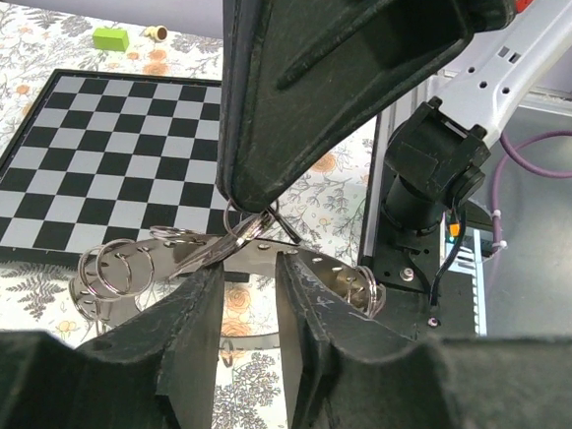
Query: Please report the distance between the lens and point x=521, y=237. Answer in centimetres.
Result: 51.3 centimetres.
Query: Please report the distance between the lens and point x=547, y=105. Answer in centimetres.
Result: 66.3 centimetres.
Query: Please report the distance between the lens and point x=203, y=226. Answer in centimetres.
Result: 45.7 centimetres.
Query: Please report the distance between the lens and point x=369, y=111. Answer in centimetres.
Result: 12.4 centimetres.
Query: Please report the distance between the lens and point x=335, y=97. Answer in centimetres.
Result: 12.1 centimetres.
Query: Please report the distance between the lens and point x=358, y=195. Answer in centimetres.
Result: 53.0 centimetres.
